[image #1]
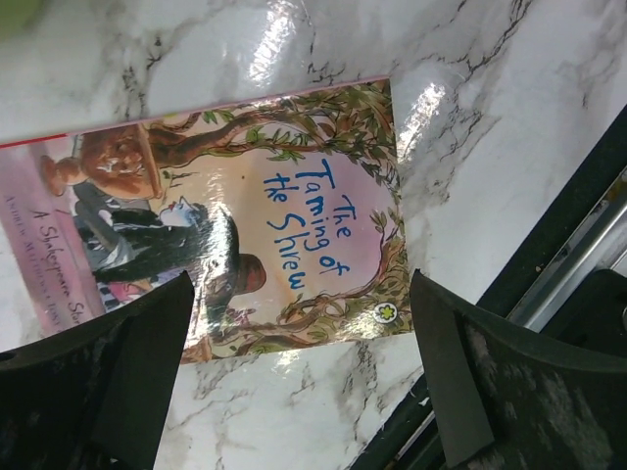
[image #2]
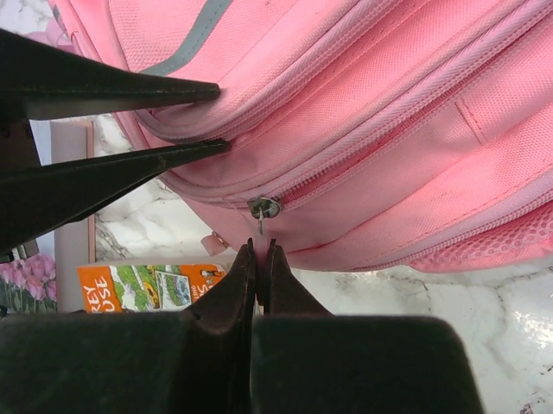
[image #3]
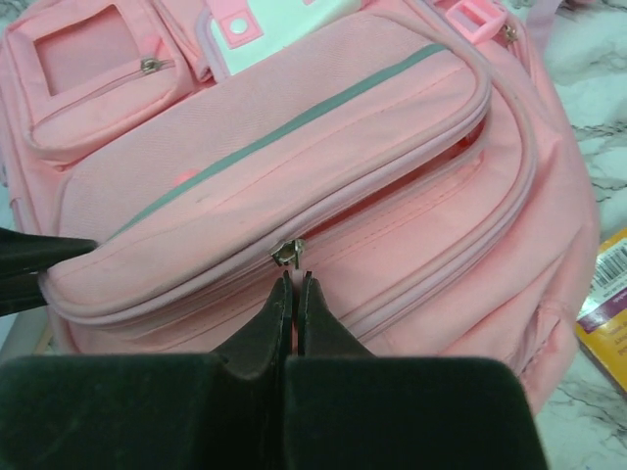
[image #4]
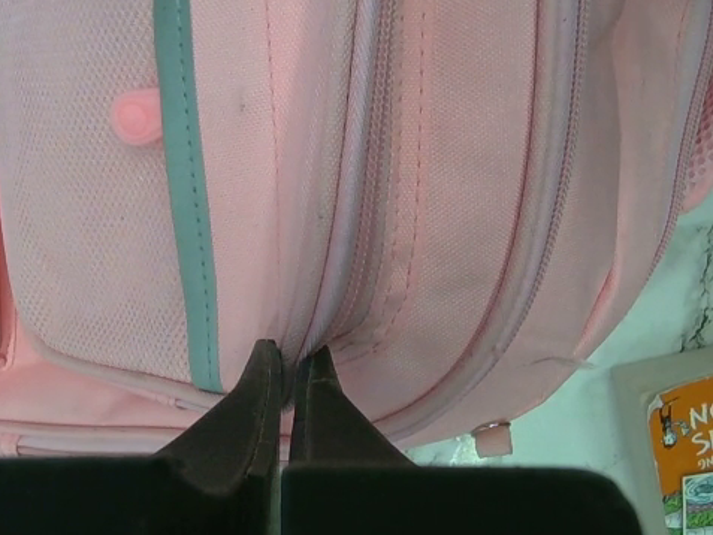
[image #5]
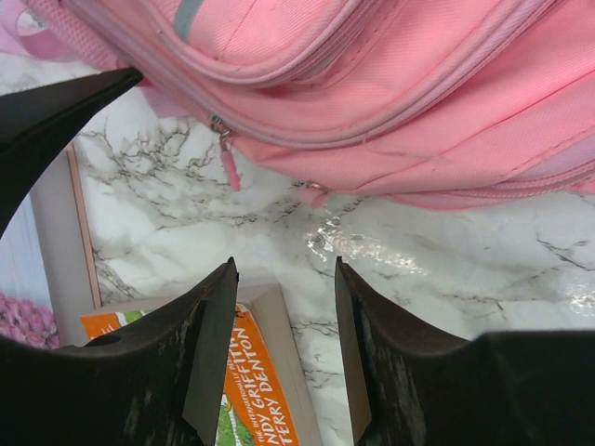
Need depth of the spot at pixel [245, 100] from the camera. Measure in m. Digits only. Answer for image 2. 0.121
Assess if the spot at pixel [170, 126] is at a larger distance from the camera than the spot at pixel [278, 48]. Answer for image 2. yep
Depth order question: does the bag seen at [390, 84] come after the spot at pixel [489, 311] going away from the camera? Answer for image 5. nope
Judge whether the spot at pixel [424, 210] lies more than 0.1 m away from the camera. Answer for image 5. yep
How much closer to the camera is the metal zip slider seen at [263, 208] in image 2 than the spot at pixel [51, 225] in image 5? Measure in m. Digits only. 0.187
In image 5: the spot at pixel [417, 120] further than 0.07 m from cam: yep
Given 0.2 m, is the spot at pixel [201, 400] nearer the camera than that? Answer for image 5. yep
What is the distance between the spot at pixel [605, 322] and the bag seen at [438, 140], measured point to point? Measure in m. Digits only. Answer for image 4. 0.083
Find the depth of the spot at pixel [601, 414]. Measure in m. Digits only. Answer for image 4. 0.286
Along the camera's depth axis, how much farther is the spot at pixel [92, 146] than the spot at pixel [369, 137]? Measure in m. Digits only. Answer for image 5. 0.175
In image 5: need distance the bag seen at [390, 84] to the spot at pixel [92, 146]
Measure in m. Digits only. 0.287
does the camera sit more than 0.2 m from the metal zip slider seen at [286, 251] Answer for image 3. nope
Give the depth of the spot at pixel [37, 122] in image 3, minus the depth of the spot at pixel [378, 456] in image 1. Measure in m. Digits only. -0.037
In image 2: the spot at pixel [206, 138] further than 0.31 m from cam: nope
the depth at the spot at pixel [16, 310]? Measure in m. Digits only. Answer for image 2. 0.384
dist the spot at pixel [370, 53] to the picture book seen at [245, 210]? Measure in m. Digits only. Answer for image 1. 0.093
